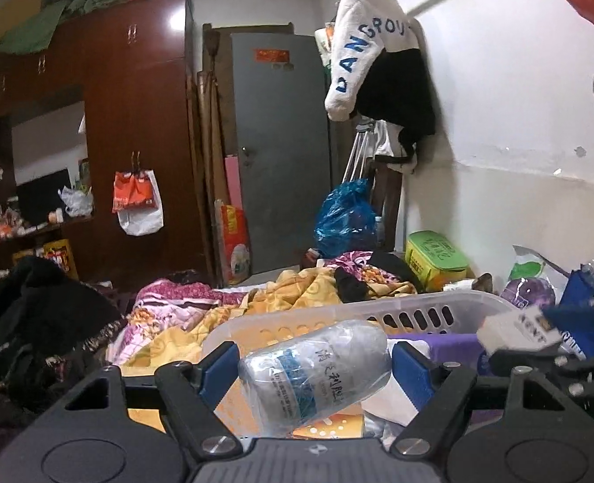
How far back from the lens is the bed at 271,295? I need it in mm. 1150 mm
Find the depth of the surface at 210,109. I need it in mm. 2382 mm
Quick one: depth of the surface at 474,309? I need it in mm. 296 mm
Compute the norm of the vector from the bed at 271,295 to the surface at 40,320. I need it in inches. 32.8 in
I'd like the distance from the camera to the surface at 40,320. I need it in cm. 81.4 cm
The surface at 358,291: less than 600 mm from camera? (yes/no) No
